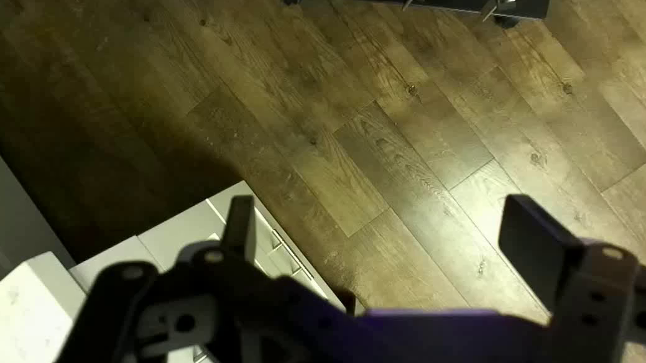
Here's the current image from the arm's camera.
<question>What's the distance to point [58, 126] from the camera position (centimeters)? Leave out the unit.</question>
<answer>141.0</answer>
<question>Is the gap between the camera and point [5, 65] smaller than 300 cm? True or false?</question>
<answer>true</answer>
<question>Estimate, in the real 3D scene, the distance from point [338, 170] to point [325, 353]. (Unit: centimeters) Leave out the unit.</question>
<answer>123.4</answer>
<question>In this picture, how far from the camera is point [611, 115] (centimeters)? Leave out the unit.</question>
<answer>121.3</answer>
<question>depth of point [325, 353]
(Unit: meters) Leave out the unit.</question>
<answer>0.078</answer>
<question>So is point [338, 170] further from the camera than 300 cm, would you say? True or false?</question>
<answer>false</answer>
